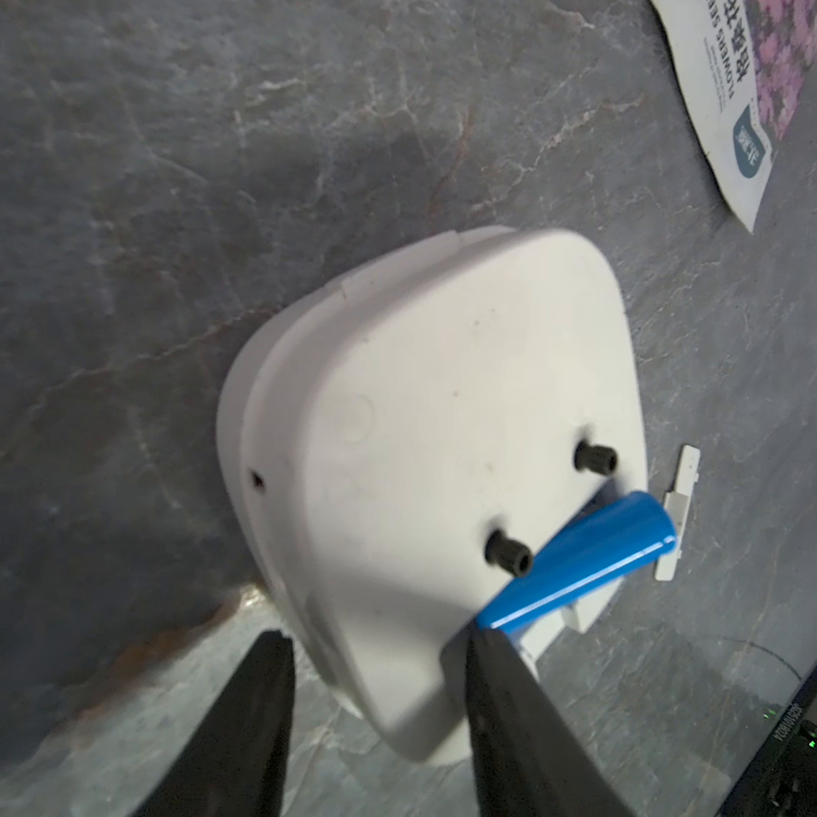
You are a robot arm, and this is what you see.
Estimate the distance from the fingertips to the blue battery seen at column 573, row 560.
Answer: Approx. 4.4 cm.
